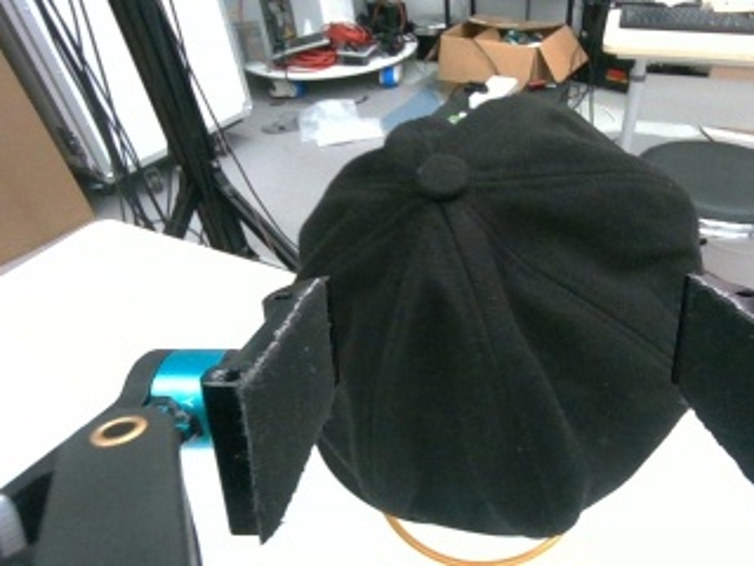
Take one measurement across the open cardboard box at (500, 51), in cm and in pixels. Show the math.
Actual size ≈ 73.8 cm
Edge pixels: (437, 49), (585, 54)
Size in the image = √((585 - 437)² + (54 - 49)²) = 148 px
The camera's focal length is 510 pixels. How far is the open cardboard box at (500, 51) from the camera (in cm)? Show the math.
Depth = focal length × actual size / size in the image = 510 × 73.8 / 148 = 254.3 cm
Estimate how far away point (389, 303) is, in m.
0.195
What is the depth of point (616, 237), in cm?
20.9
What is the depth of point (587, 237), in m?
0.206
